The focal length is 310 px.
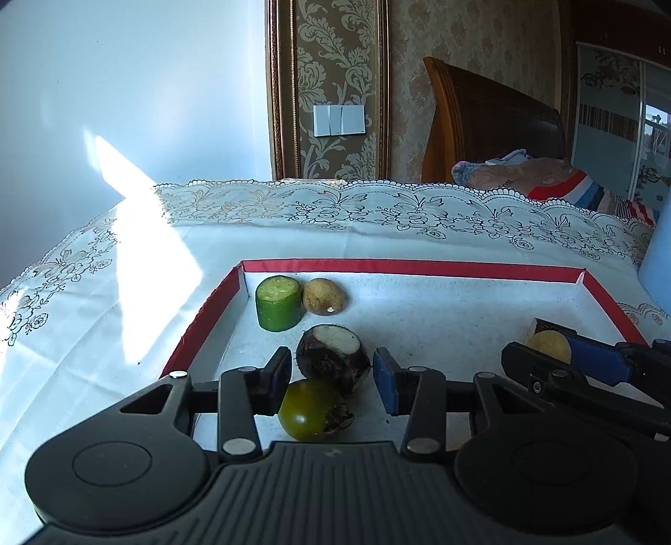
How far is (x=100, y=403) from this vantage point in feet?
0.506

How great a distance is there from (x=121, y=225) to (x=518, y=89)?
2011 millimetres

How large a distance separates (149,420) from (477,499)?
0.243 feet

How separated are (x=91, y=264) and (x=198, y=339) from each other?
0.264 m

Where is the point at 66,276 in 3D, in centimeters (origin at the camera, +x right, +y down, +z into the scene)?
(-33.7, -0.4, 29.2)

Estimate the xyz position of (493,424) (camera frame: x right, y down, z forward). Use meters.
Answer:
(0.038, 0.035, 0.062)

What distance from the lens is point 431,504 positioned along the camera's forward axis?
0.140ft

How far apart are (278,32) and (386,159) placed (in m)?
0.533

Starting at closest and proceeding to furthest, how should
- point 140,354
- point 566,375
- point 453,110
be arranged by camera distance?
point 566,375 → point 140,354 → point 453,110

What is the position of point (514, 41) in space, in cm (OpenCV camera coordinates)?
(104.4, -136.3, 117.1)

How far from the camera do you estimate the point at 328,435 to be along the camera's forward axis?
0.135 metres

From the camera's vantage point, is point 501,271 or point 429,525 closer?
point 429,525

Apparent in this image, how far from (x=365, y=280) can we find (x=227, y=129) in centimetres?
64.7

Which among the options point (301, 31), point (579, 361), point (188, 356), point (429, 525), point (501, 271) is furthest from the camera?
point (301, 31)

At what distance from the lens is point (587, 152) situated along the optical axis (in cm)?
227.3

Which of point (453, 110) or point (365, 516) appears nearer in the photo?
point (365, 516)

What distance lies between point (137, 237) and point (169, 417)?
1.282ft

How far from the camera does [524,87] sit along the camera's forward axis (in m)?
1.395

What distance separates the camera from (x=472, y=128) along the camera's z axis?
1035 millimetres

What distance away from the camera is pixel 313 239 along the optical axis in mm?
348

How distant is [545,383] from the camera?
101 millimetres

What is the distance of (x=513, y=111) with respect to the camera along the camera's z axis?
49.38 inches

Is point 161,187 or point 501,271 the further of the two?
point 161,187
